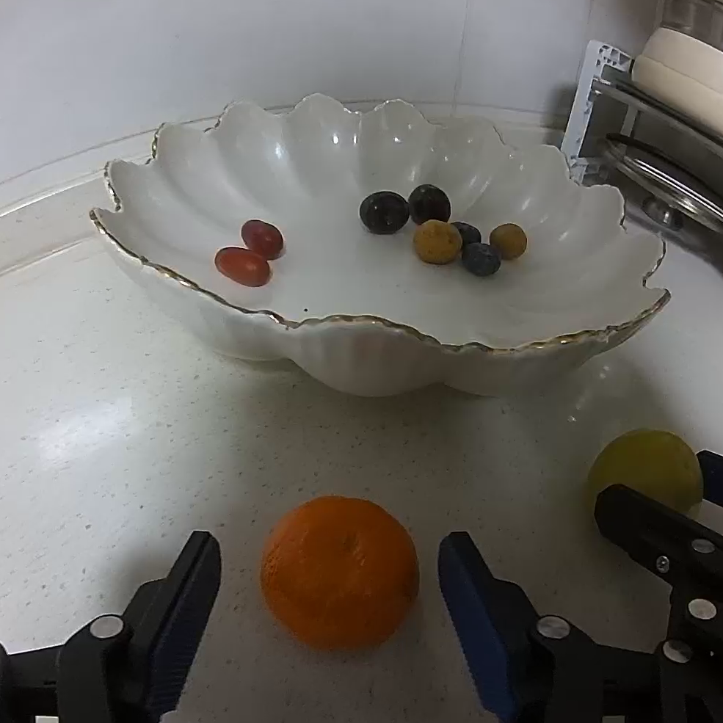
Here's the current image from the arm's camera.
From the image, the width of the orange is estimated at 1.7 inches.
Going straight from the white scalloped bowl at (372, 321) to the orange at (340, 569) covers 2.5 inches.
